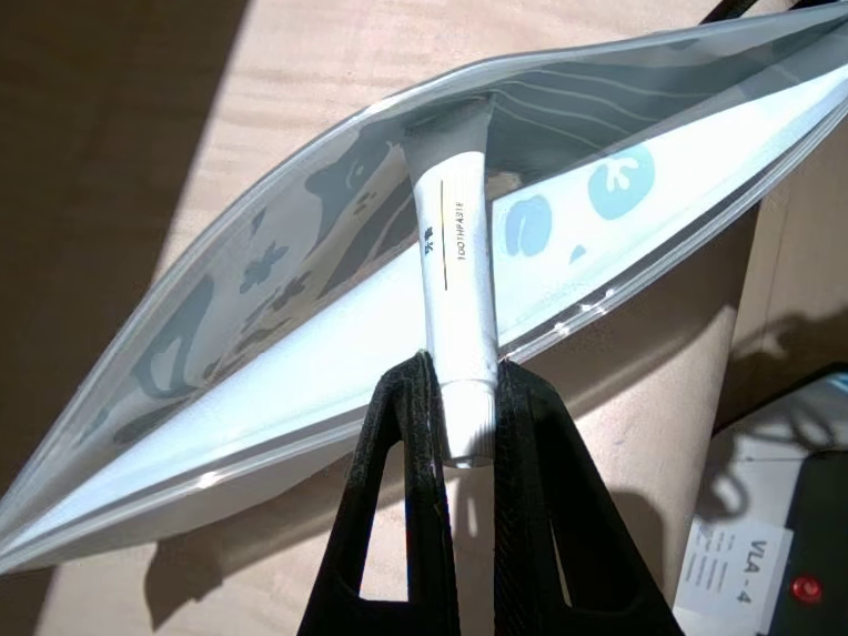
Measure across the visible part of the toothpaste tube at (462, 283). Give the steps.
Real span ~ 1.2 cm
Edges: (422, 285), (493, 282)
Span in the image = sqrt((493 - 422)**2 + (285 - 282)**2) = 71 px
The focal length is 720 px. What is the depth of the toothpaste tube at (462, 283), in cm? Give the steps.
Depth = focal length * real span / span in the image = 720 * 1.2 / 71 = 12.2 cm
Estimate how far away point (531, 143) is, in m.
0.140
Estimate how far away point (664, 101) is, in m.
0.132
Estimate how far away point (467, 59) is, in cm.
27.4
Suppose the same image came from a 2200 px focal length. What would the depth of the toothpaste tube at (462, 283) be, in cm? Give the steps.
Depth = focal length * real span / span in the image = 2200 * 1.2 / 71 = 37.2 cm
